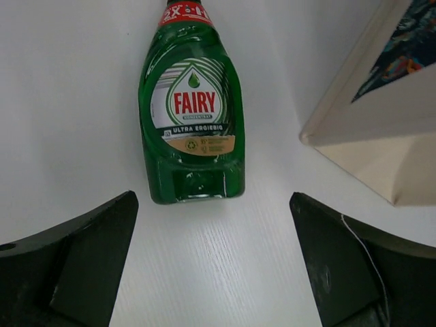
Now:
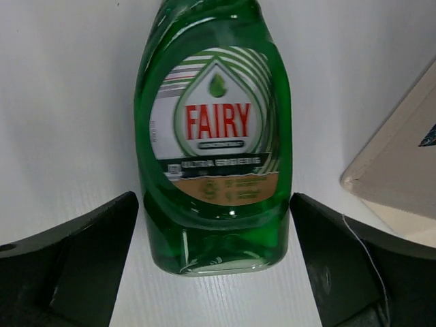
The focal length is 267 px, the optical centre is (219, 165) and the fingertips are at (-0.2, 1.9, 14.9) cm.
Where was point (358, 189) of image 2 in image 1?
[313, 141]
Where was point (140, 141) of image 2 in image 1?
[143, 117]
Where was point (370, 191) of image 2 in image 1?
[322, 140]
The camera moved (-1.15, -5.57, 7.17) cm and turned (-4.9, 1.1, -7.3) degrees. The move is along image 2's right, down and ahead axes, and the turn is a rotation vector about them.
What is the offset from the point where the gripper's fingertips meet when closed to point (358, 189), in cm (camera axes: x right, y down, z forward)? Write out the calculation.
Match in image 1: (313, 141)
Lens distortion: small
Without the rotation = (313, 141) rotated by (4.9, -1.1, 7.3) degrees = (312, 130)
Parallax in y = 130 - 189 = -59 px
Pixels from centre = 130 - 165 = -35 px
Depth = (focal length · move down - pixels from centre · move ahead) / parallax = (267 · (-5.57) - (-35) · 7.17) / (-59) = (-1487.19 - (-250.95)) / (-59) = -1236.24 / (-59) = 21.0 cm
Right of the camera ≈ 11.1 cm
Down from the camera ≈ 1.8 cm
From the fingertips = (right, down, depth) - fingertips = (11.1, 1.8, 21.0) - (-0.2, 1.9, 14.9) = (11.3, -0.1, 6.1) cm
Would closing now pinch that exact spot? no
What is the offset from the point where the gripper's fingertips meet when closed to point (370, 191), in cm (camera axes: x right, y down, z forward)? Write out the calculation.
Match in image 1: (322, 140)
Lens distortion: small
Without the rotation = (322, 140) rotated by (4.9, -1.1, 7.3) degrees = (321, 130)
Parallax in y = 130 - 191 = -61 px
Pixels from centre = 130 - 165 = -35 px
Depth = (focal length · move down - pixels from centre · move ahead) / parallax = (267 · (-5.57) - (-35) · 7.17) / (-61) = (-1487.19 - (-250.95)) / (-61) = -1236.24 / (-61) = 20.3 cm
Right of the camera ≈ 11.7 cm
Down from the camera ≈ 1.9 cm
From the fingertips = (right, down, depth) - fingertips = (11.7, 1.9, 20.3) - (-0.2, 1.9, 14.9) = (11.9, 0.0, 5.4) cm
Would closing now pinch that exact spot? no
